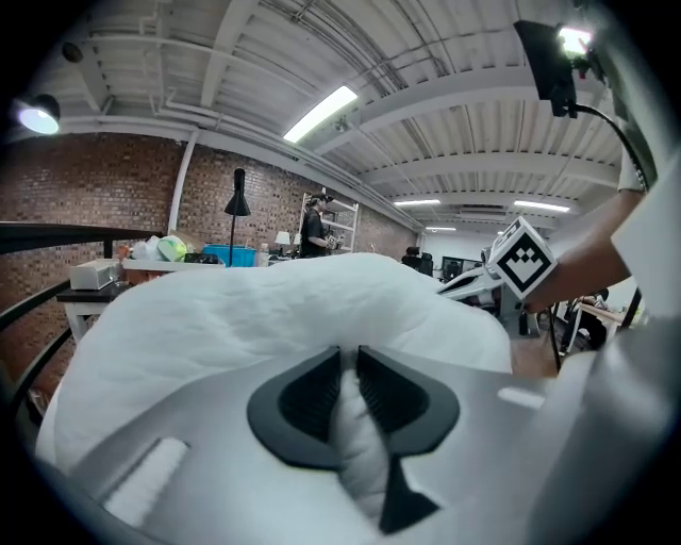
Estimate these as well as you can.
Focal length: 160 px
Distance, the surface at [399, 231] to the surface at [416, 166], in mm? Approx. 3252 millimetres.
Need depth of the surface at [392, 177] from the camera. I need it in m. Approx. 3.205 metres.
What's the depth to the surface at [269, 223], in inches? Approx. 104.7 inches.
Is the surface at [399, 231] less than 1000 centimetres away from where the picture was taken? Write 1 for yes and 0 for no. 1
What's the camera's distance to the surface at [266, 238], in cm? Approx. 266.6 centimetres.
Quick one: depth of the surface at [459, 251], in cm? Approx. 527.5 centimetres.
